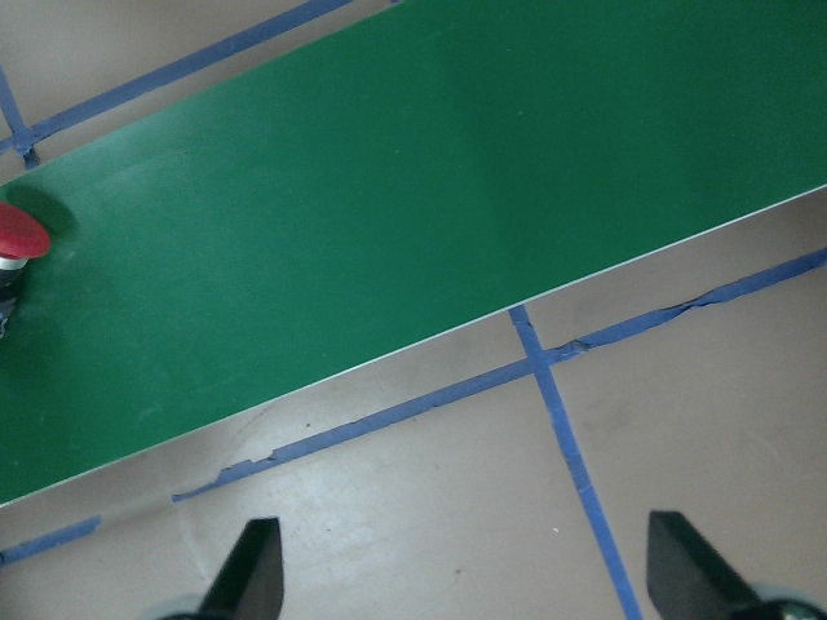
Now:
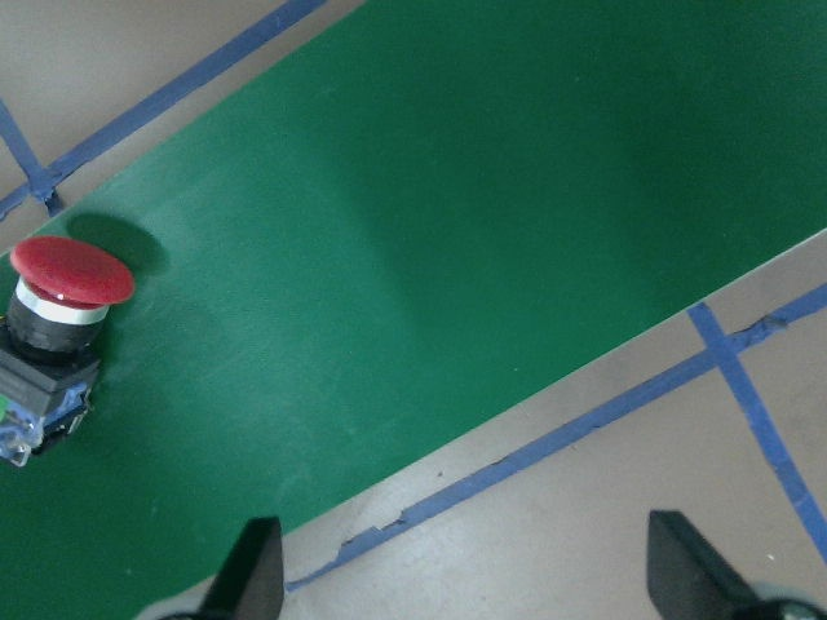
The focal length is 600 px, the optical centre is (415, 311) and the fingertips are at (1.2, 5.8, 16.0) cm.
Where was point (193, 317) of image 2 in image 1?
[92, 277]
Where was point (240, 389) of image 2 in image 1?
[121, 337]
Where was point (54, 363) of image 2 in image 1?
out of view
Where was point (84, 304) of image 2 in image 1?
[8, 255]
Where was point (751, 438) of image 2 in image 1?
[552, 433]
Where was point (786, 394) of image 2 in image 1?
[583, 403]
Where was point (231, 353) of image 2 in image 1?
[118, 309]
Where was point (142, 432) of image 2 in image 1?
[42, 358]
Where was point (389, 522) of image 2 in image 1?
[262, 457]
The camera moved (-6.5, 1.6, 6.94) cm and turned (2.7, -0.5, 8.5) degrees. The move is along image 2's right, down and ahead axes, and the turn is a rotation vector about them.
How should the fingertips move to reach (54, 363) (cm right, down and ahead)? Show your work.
Same point in image 1: out of view, so can't triangulate
Estimated depth ≈ 22.5 cm
Right of the camera = (x − centre x) × depth / focal length = (54 − 415) × 22.5 / 600 = -13.5 cm
Down from the camera = (y − centre y) × depth / focal length = (363 − 311) × 22.5 / 600 = 1.9 cm
From the fingertips = (right, down, depth) − fingertips = (-13.5, 1.9, 22.5) − (1.2, 5.8, 16.0) = (-14.7, -3.9, 6.5) cm
Between the fingers? no
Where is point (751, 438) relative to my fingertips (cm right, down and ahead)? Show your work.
Same point in image 1: (552, 433)
Lens distortion: small
Corrected for the turn = (552, 433) rotated by (-2.7, 0.5, -8.5) degrees = (578, 441)
Shift in x = 578 − 751 = -173 px
Pixels from centre = 578 − 415 = 163 px
Depth = (focal length × move right − pixels from centre × move ahead) / shift = (600 × (-6.5) − 163 × 6.94) / (-173) = (-3900 − 1131.22) / (-173) = -5031.22 / (-173) = 29.1 cm
Right of the camera = (x − centre x) × depth / focal length = (751 − 415) × 29.1 / 600 = 16.3 cm
Down from the camera = (y − centre y) × depth / focal length = (438 − 311) × 29.1 / 600 = 6.2 cm
From the fingertips = (right, down, depth) − fingertips = (16.3, 6.2, 29.1) − (1.2, 5.8, 16.0) = (15.1, 0.4, 13.1) cm
Between the fingers? no
